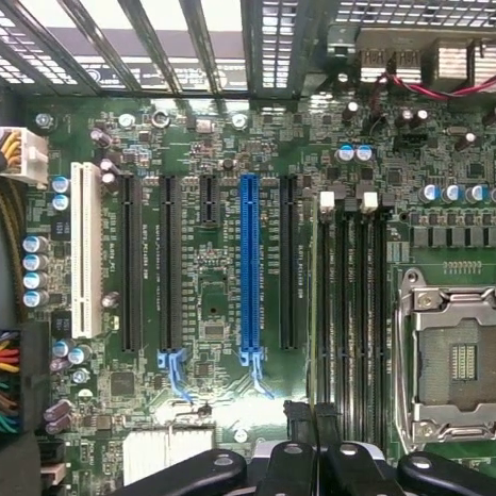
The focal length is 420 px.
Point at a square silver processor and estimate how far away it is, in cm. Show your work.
Position in the image: (465, 377)
Edges: (467, 287), (467, 440)
Span in pixels = 440 - 287 = 153 px
True span ≈ 8.3 cm
Distance = focal length * true span / span in pixels = 420 * 8.3 / 153 = 22.8 cm
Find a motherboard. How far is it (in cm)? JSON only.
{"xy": [243, 261], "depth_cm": 21.6}
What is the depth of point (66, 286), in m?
0.217
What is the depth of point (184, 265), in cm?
22.2
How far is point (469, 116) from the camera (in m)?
0.232
